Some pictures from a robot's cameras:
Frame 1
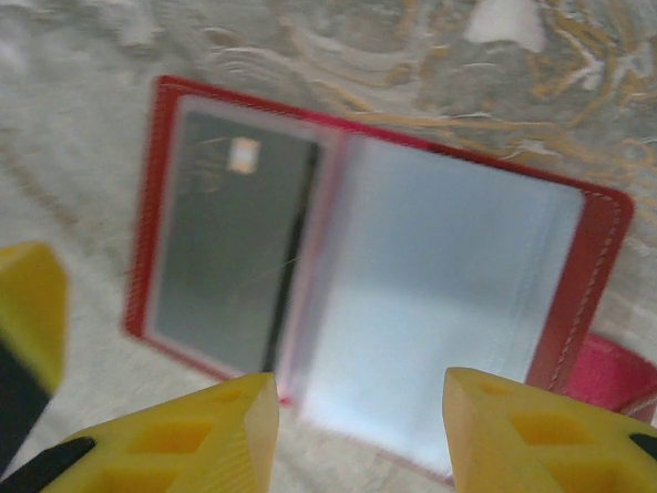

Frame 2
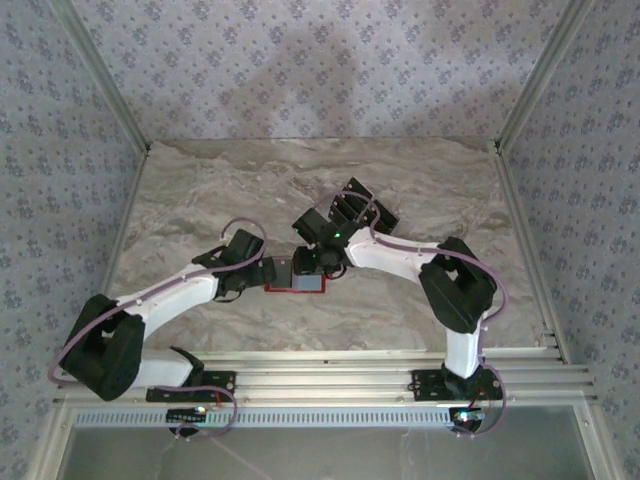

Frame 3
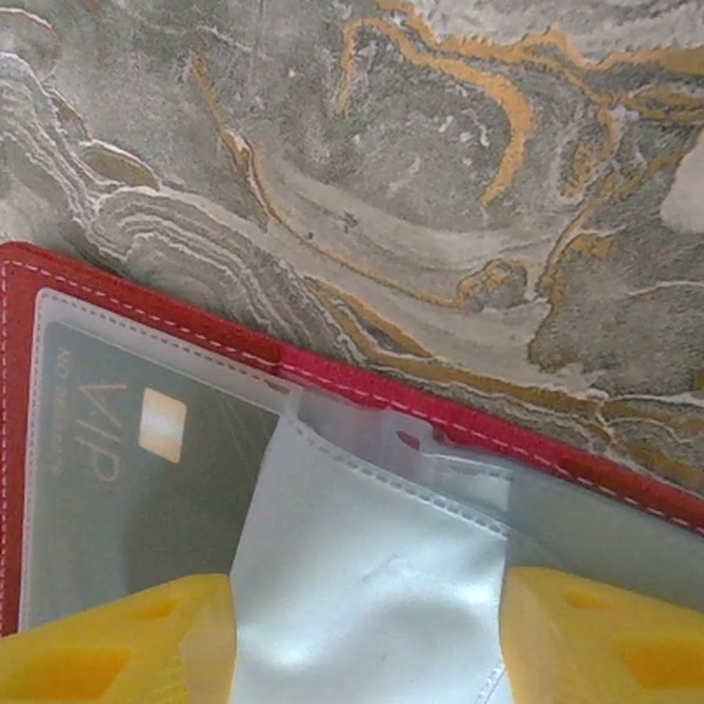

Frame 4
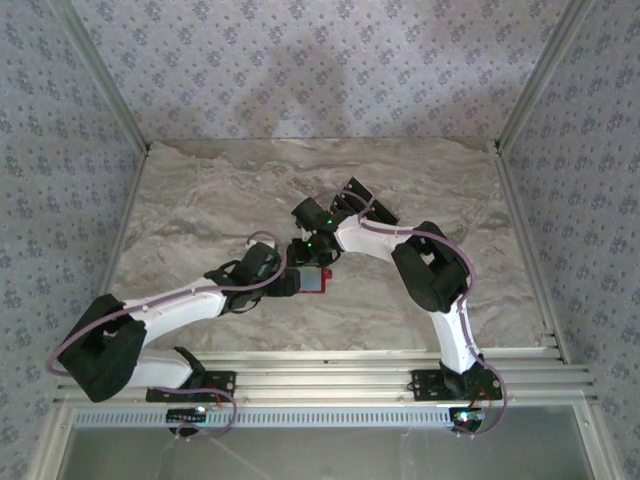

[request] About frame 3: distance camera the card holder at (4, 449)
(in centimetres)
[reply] 13
